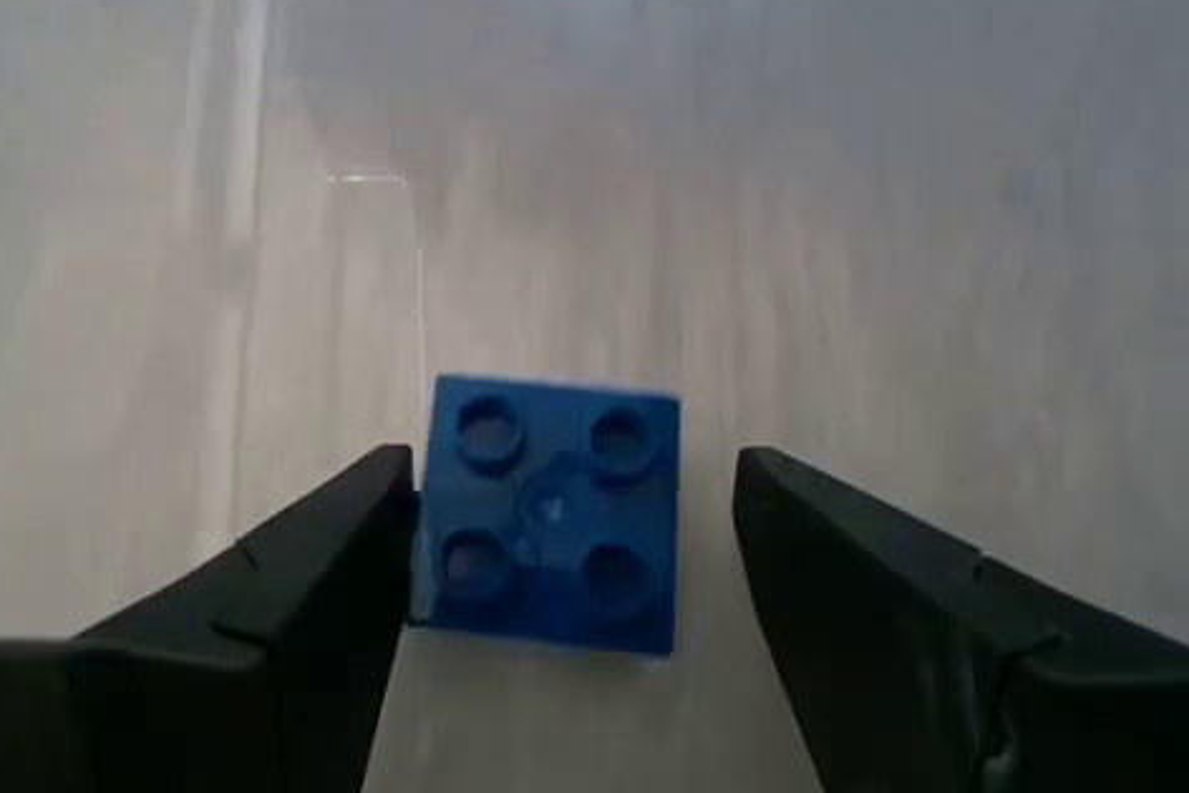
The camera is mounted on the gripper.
the small blue studded plastic brick est. width (millimetres): 30
